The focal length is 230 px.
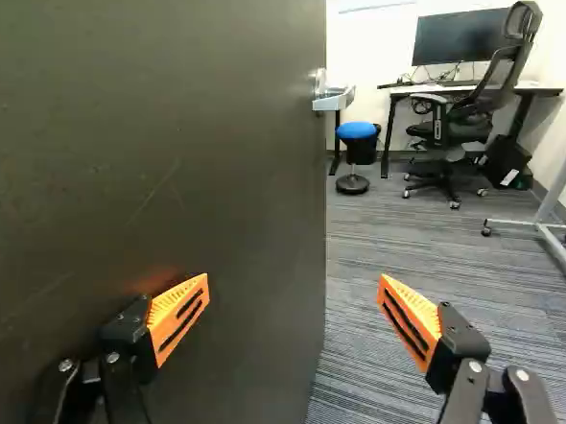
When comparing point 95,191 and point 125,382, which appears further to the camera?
point 95,191

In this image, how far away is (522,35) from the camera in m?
1.33

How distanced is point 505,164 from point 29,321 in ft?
9.35

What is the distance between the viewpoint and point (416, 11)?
2.17m

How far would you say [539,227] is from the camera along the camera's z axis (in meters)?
1.34

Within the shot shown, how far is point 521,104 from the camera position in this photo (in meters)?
2.07

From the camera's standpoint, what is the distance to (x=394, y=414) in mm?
747

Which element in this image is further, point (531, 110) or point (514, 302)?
point (531, 110)

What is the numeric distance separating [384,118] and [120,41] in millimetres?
2990

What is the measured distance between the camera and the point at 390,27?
2.26 meters

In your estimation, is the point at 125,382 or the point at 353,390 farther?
the point at 353,390

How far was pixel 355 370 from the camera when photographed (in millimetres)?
886

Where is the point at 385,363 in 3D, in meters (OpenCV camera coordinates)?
(0.426, 0.631, 0.899)

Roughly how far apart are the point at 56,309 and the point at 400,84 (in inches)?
114.04

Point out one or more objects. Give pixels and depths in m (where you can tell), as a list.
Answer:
- small metal fitting [318,82]
- office chair [470,108]: 1.536 m
- blue-topped stool [357,131]: 1.875 m

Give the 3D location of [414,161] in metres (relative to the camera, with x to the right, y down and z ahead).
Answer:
(1.493, -0.568, 2.610)

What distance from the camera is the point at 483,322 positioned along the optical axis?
3.266ft

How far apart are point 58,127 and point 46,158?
0.053ft
